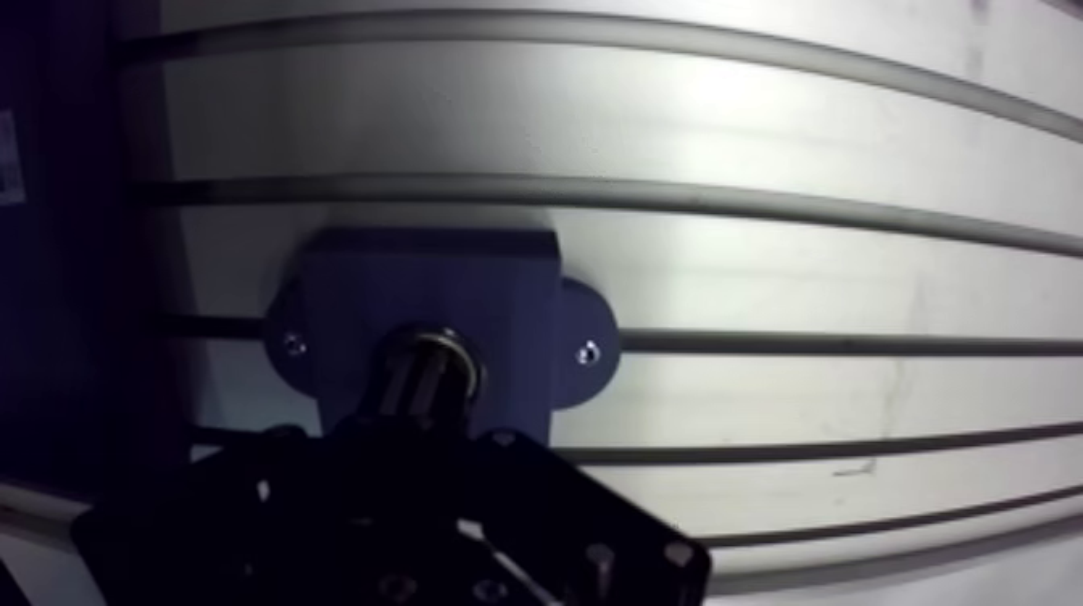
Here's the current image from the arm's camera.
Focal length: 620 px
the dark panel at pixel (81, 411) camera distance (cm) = 20.9
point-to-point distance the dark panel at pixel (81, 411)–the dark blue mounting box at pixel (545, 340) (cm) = 20.1
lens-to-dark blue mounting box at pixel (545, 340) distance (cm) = 17.7
